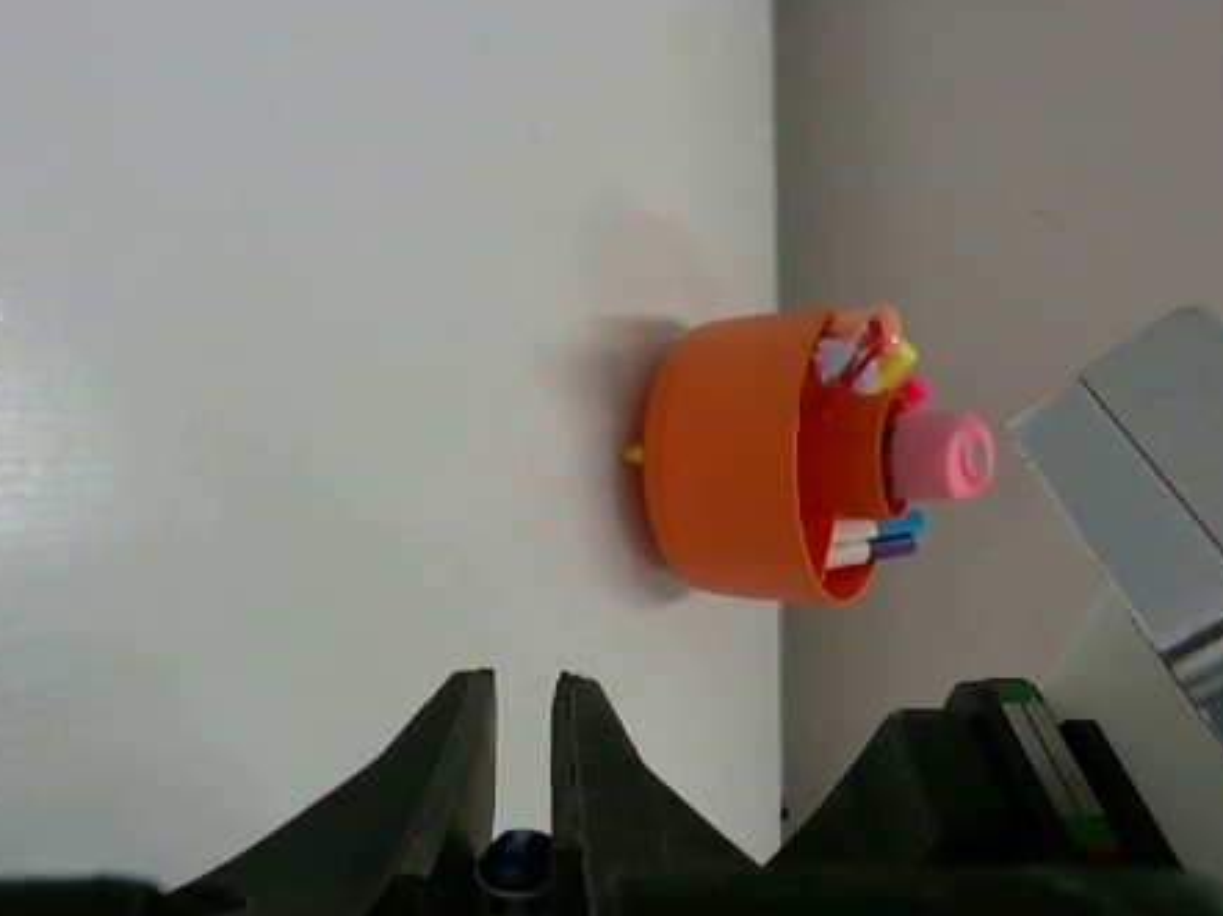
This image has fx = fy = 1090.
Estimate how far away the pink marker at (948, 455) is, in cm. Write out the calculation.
Real size ≈ 4.9 cm
Edge pixels: (886, 455), (991, 455)
Size in the image = 991 − 886 = 105 px
Depth = focal length × real size ÷ size in the image = 1090 × 4.9 ÷ 105 = 50.9 cm
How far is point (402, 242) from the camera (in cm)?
40.1
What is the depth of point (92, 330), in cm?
29.6
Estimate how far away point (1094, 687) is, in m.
0.147
